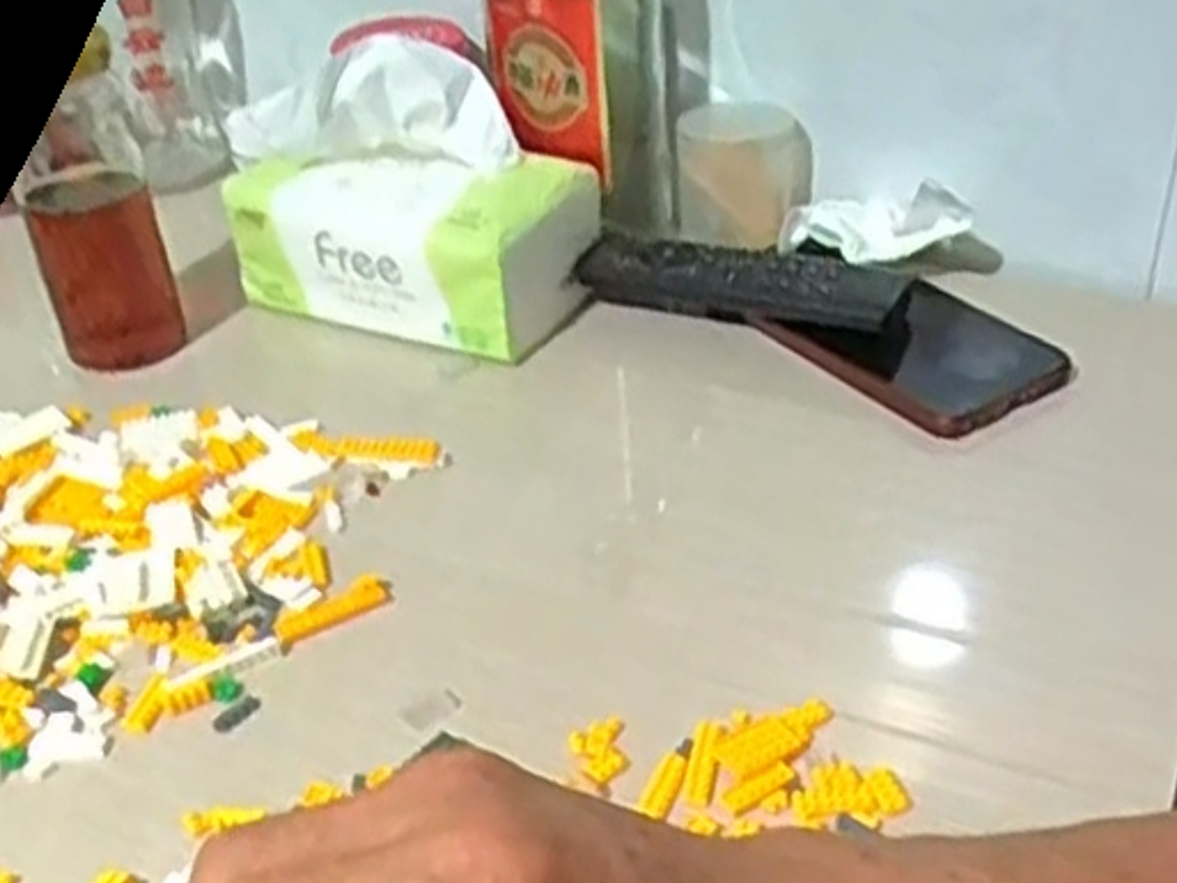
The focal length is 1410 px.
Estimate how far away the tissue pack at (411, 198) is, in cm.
65.3
